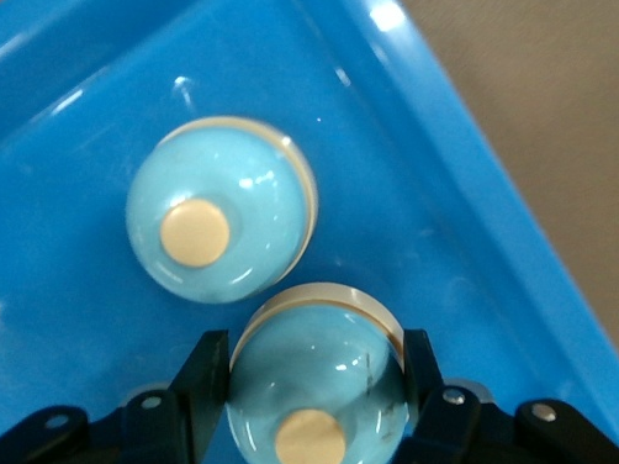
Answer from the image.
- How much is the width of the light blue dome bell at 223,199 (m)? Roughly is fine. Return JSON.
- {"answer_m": 0.06}
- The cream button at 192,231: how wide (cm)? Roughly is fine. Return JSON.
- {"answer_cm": 2}
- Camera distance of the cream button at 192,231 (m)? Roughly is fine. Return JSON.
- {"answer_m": 0.14}
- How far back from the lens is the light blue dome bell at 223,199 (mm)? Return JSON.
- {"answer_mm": 145}
